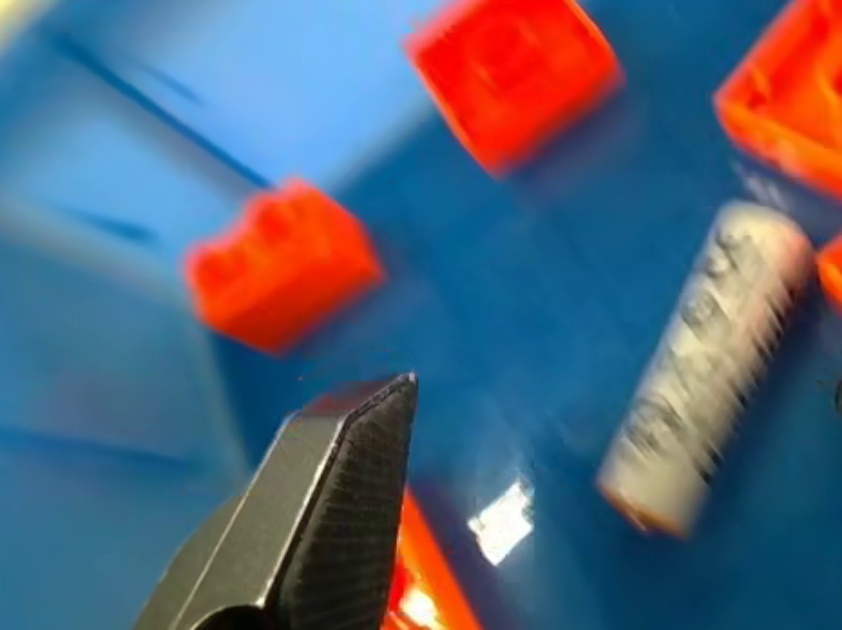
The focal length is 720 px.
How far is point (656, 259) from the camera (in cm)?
12.5
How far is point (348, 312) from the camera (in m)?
0.149
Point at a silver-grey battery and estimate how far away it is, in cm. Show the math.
Location: (707, 368)
Edge pixels: (633, 520), (779, 213)
Apparent size = √((779 - 633)² + (520 - 213)²) = 340 px
Real size ≈ 5.2 cm
Distance from the camera = focal length × real size / apparent size = 720 × 5.2 / 340 = 11.0 cm
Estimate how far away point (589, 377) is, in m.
0.124
